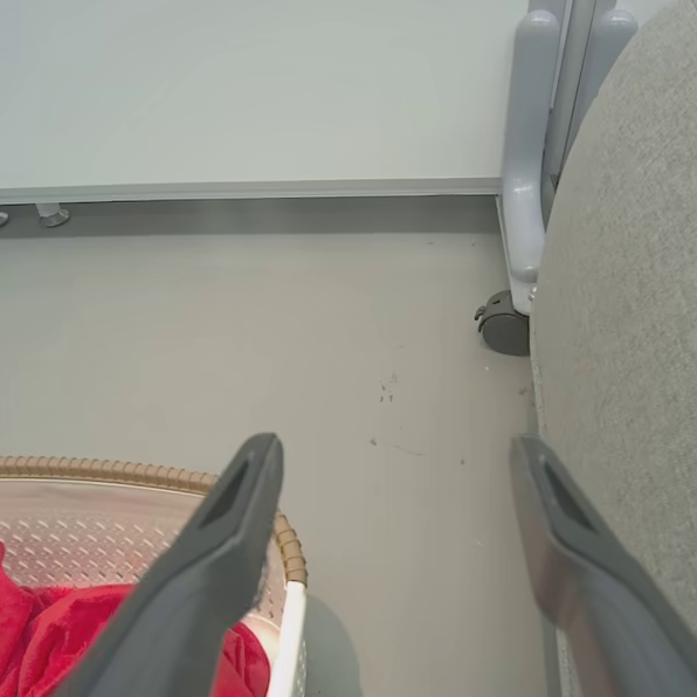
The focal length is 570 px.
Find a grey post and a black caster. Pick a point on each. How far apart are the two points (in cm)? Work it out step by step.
Grey post: at (532, 137), depth ≈ 56.7 cm
Black caster: at (502, 329), depth ≈ 53.8 cm
Offset in the image plane ≈ 19.9 cm
Depth offset = 56.7 - 53.8 = 2.9 cm
Straight-line distance = sqrt(offset in the image plane^2 + depth offset^2) = sqrt(19.9^2 + 2.9^2) = 20.1 cm
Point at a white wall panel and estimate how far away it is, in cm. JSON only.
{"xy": [94, 81], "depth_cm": 56.9}
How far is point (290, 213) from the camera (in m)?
0.733
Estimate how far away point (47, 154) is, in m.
0.633
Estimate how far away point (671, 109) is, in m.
0.227
